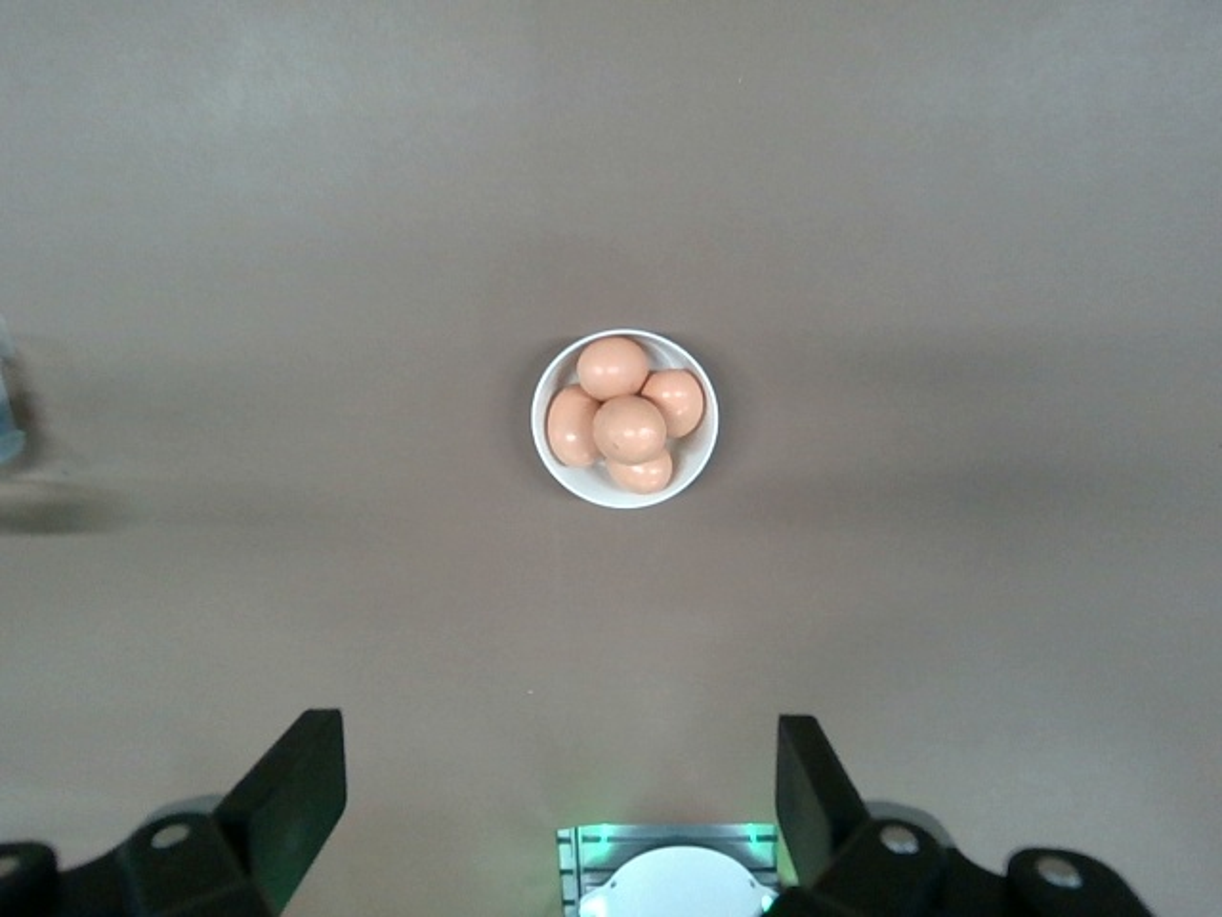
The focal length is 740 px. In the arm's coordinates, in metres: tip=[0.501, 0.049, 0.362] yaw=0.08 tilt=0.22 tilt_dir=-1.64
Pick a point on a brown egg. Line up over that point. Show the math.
Brown egg: at (631, 428)
Where the gripper would land: (608, 397)
Gap right in the image ≈ 0.014 m
Gap up in the image ≈ -0.015 m
Image right, in the arm's axes = (cos(yaw), sin(yaw)) = (cos(0.08), sin(0.08)) = (0.997, 0.080)
Image up, in the arm's axes = (-sin(yaw), cos(yaw)) = (-0.080, 0.997)
Move = gap right * image right + gap up * image up = 0.014 * (0.997, 0.080) + (-0.015) * (-0.080, 0.997) = (0.015, -0.014) m
Goal = tip + move = (0.501, 0.049) + (0.015, -0.014) = (0.516, 0.035) m
Length of the move = sqrt(0.015^2 + (-0.014)^2) = 0.021 m
Already lined up (within 0.02 m)? 0.021 >= 0.02, so no
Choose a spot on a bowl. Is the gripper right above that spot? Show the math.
Bowl: at (592, 482)
Where the gripper would land: (608, 397)
Gap right in the image ≈ -0.012 m
Gap up in the image ≈ -0.063 m
Image right, in the arm's axes = (cos(yaw), sin(yaw)) = (cos(0.08), sin(0.08)) = (0.997, 0.080)
Image up, in the arm's axes = (-sin(yaw), cos(yaw)) = (-0.080, 0.997)
Move = gap right * image right + gap up * image up = -0.012 * (0.997, 0.080) + (-0.063) * (-0.080, 0.997) = (-0.007, -0.064) m
Goal = tip + move = (0.501, 0.049) + (-0.007, -0.064) = (0.494, -0.015) m
Length of the move = sqrt((-0.007)^2 + (-0.064)^2) = 0.064 m
Lined up (within 0.02 m)? 0.064 >= 0.02, so no
